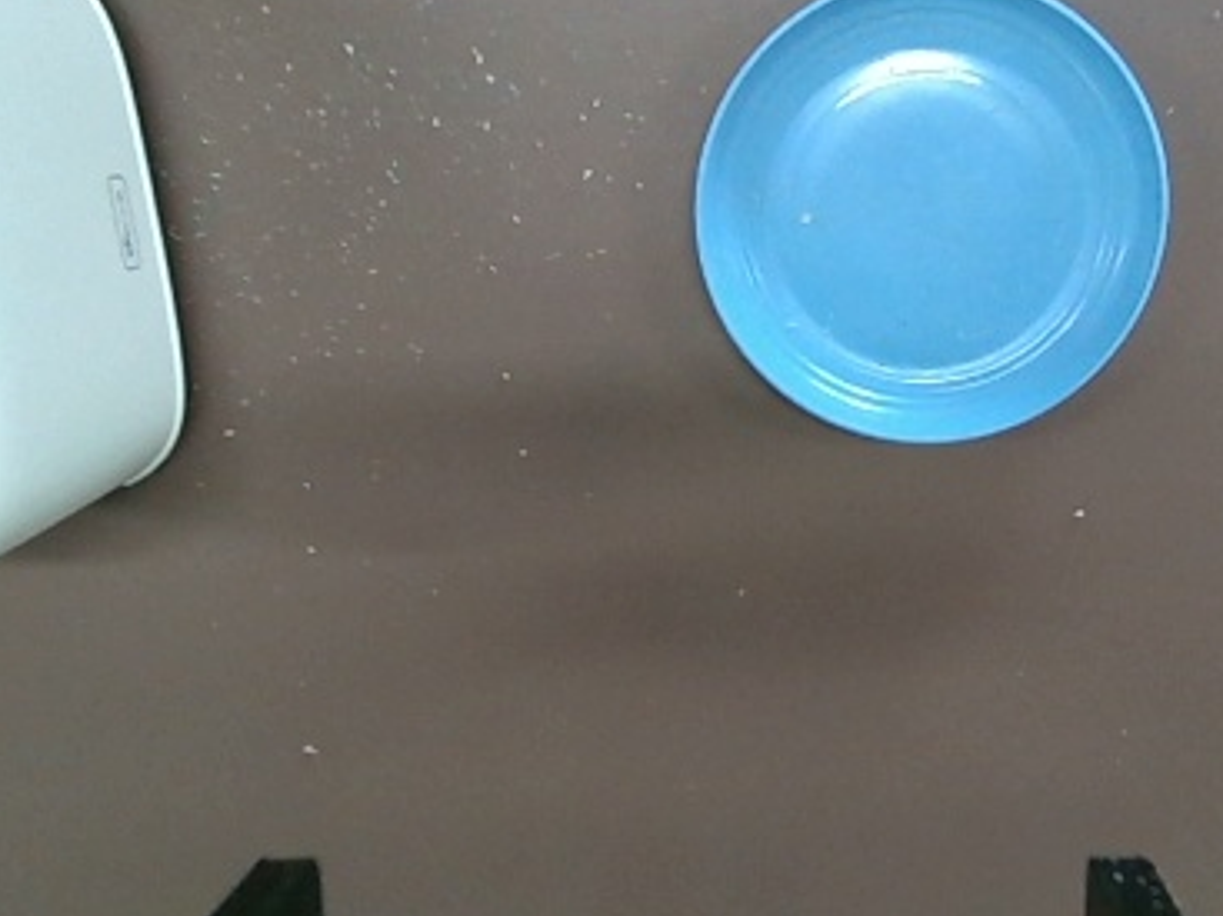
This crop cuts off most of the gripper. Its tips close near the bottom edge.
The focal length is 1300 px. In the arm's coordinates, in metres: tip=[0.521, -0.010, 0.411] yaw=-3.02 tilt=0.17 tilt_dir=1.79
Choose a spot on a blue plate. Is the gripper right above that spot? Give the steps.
Blue plate: at (931, 174)
Where the gripper would land: (749, 301)
Error right in the image ≈ 0.080 m
Error up in the image ≈ 0.052 m
Image right, in the arm's axes = (cos(yaw), sin(yaw)) = (cos(-3.02), sin(-3.02)) = (-0.993, -0.121)
Image up, in the arm's axes = (-sin(yaw), cos(yaw)) = (0.121, -0.993)
Move = error right × image right + error up × image up = 0.080 × (-0.993, -0.121) + 0.052 × (0.121, -0.993) = (-0.073, -0.061) m
New position = tip + move = (0.521, -0.010) + (-0.073, -0.061) = (0.448, -0.071) m
Length of the move = √((-0.073)² + (-0.061)²) = 0.095 m
Lined up (within 0.02 m)? 0.095 ≥ 0.02, so no
